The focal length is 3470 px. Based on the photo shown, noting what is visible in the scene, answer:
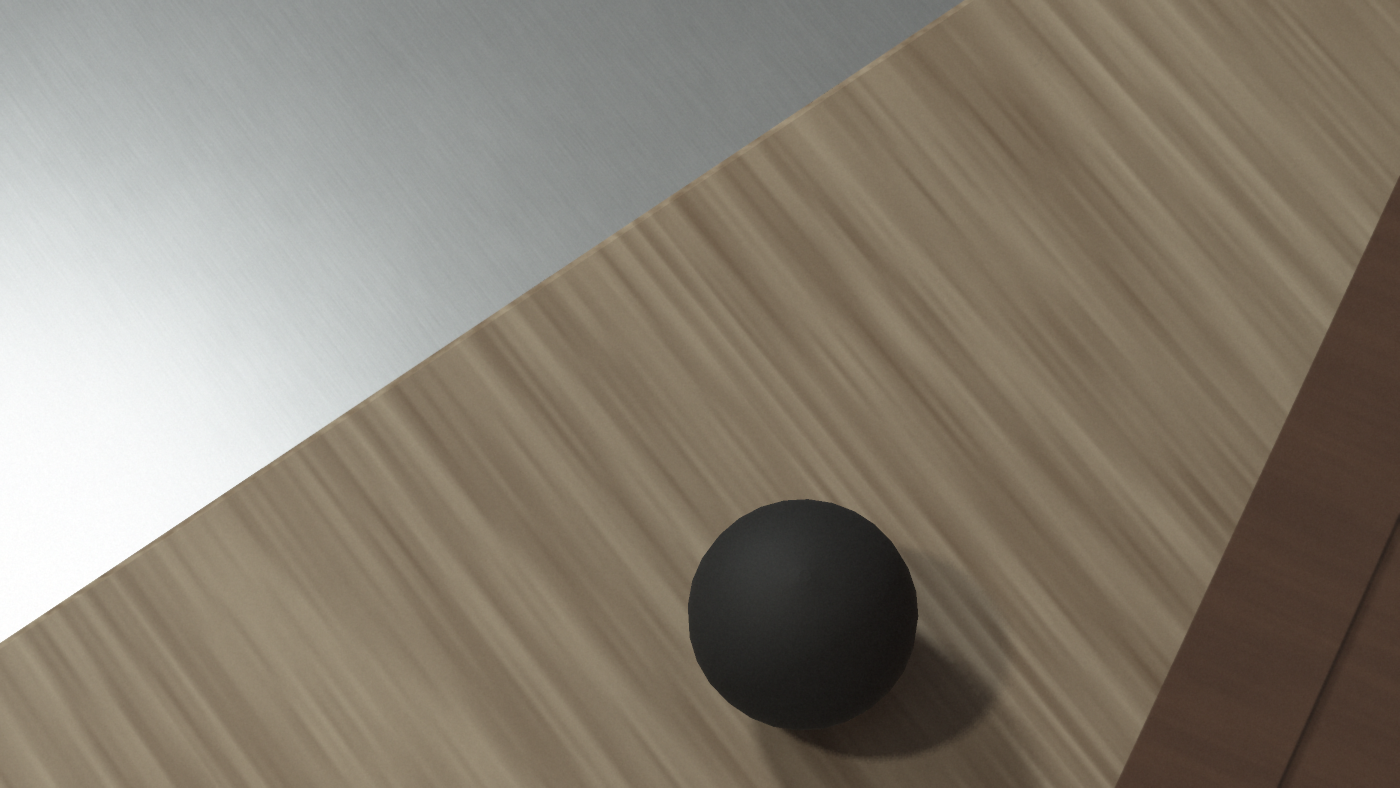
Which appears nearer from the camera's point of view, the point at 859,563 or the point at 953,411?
the point at 859,563

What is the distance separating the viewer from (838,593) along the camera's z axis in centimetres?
62.5

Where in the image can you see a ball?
(802, 614)

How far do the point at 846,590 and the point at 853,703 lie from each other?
22 mm

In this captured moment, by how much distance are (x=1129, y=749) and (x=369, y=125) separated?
89.8 cm

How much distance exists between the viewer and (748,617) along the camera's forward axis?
0.627m

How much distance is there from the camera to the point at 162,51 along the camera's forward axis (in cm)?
152.1

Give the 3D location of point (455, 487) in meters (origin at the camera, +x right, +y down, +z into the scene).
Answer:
(-0.048, 0.018, 0.679)

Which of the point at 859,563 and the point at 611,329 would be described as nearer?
the point at 859,563

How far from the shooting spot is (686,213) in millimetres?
701

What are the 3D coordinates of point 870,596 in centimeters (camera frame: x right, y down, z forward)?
(3.1, 3.7, 62.8)

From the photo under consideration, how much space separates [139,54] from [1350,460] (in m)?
1.234

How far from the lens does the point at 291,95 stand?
1.513m

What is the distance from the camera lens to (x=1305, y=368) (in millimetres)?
687

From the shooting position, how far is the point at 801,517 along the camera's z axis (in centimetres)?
63.5

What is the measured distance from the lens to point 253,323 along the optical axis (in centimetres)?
147.1
